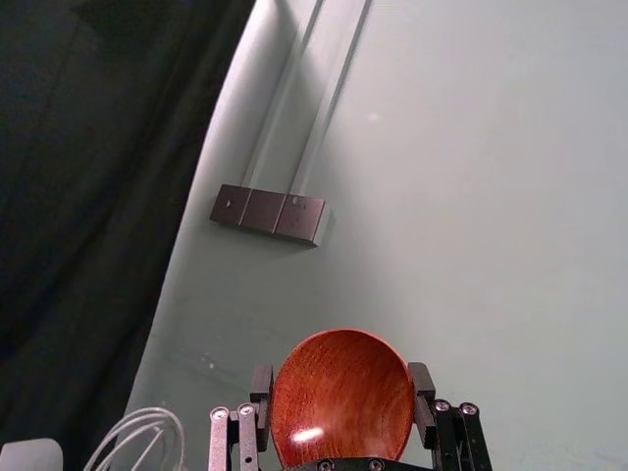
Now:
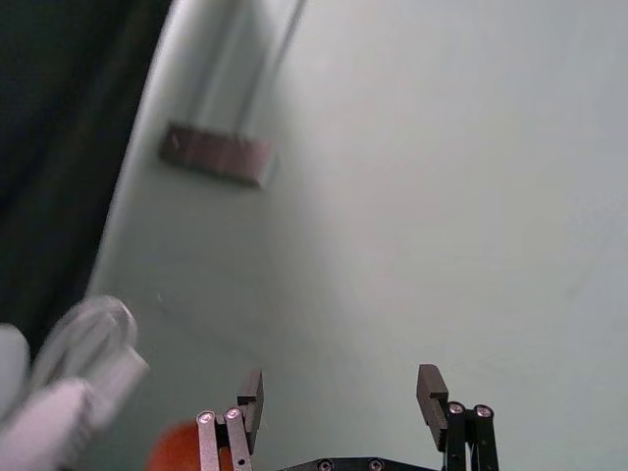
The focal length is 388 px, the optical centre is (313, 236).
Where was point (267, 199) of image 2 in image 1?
[323, 259]
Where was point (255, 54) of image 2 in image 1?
[305, 114]
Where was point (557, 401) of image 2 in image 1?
out of view
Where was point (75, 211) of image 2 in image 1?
[131, 279]
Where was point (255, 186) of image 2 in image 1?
[310, 245]
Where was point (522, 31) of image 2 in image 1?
[593, 65]
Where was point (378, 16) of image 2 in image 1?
[429, 66]
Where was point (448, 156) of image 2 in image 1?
[523, 203]
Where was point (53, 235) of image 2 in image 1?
[110, 304]
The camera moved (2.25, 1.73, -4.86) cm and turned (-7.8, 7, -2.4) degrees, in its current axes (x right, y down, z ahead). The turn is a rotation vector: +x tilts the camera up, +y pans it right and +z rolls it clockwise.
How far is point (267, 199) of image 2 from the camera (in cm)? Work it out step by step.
Same point in image 1: (323, 259)
Lens distortion: small
With the camera's turn undone = (323, 259) rotated by (7.8, -7, 2.4) degrees = (276, 205)
Parallax in x = 276 − 267 = 9 px, too small to triangulate
Depth by eye ≈ 80.9 cm
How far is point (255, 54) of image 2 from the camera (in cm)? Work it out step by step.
Same point in image 1: (305, 114)
Lens distortion: small
With the camera's turn undone = (305, 114) rotated by (7.8, -7, 2.4) degrees = (262, 50)
Parallax in x = 262 − 255 = 7 px, too small to triangulate
Depth by eye ≈ 88.4 cm
